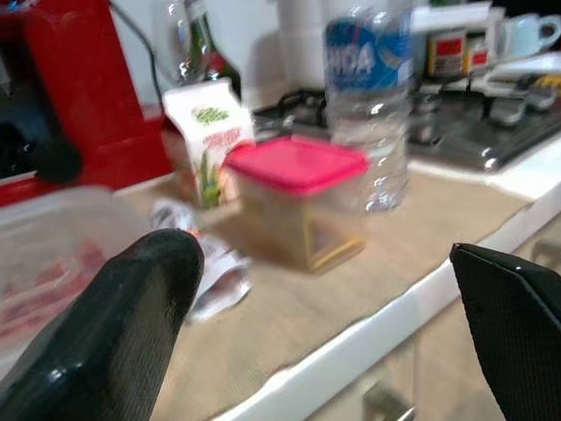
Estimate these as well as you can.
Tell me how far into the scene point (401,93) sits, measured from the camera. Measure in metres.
0.289 m.

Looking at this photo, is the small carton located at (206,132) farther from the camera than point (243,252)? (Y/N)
Y.

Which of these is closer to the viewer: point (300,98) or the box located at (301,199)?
The box located at (301,199).

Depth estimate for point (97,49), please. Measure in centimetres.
44.5 cm.

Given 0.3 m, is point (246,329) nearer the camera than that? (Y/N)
Y.

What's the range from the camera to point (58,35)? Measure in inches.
16.5 in.

